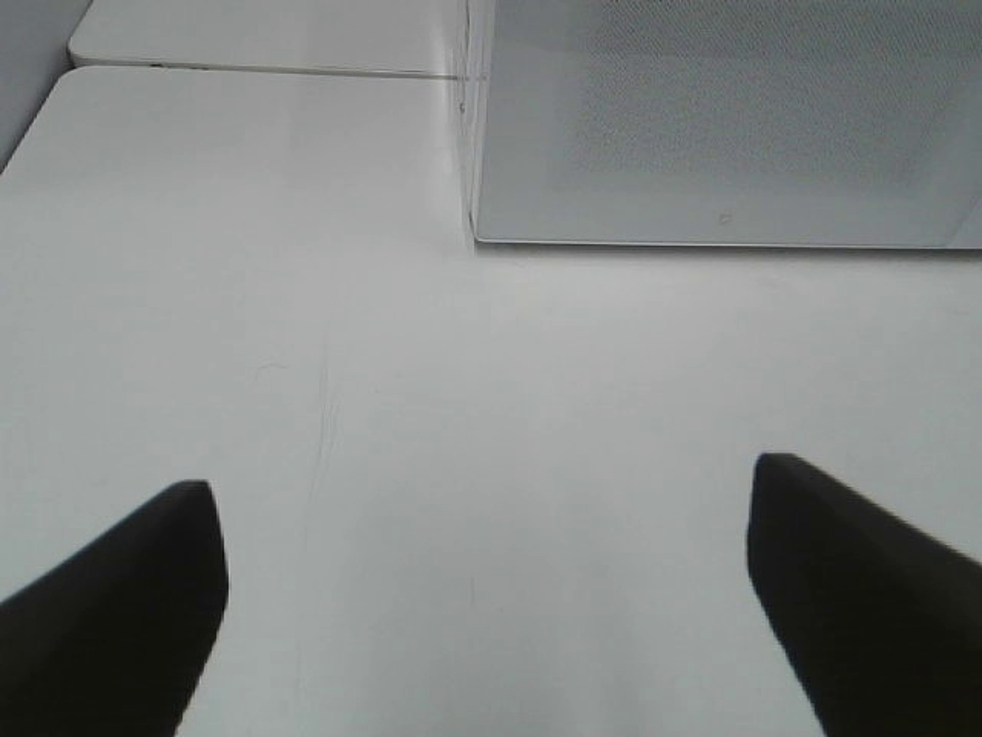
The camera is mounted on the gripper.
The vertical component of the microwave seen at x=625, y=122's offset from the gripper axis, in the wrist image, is 1.2 inches up.
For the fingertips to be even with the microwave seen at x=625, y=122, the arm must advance 14.8 inches.
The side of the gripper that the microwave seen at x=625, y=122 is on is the right.
